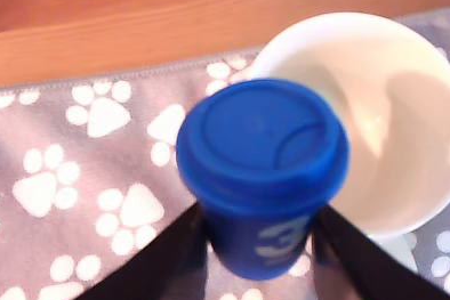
[INFO] the blue coffee capsule grasp width: 2.9 centimeters
